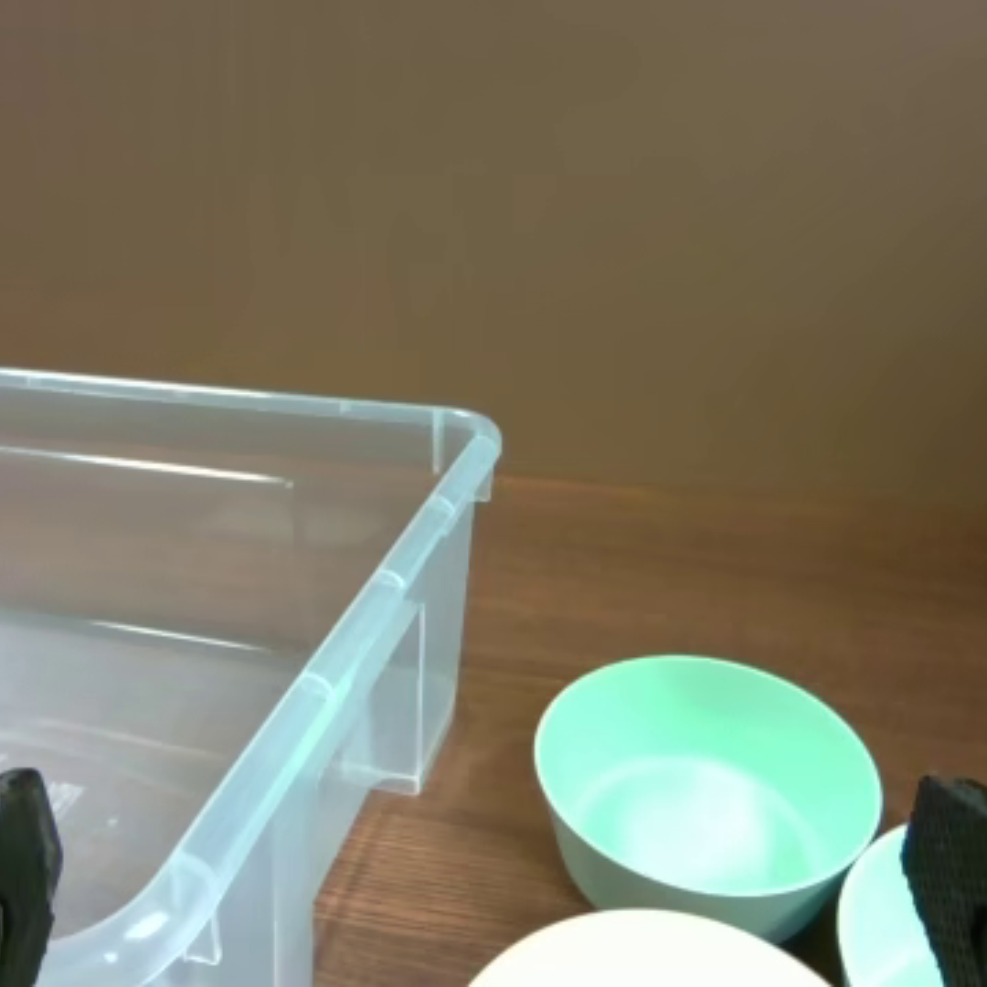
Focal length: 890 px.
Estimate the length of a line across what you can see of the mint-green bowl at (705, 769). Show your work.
Physical span ≈ 11.4 cm
Opposite edges: (537, 761), (877, 824)
Span in the image = √((877 - 537)² + (824 - 761)²) = 346 px
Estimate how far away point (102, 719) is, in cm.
39.3
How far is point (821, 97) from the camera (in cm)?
51.4
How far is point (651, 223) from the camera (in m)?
0.559
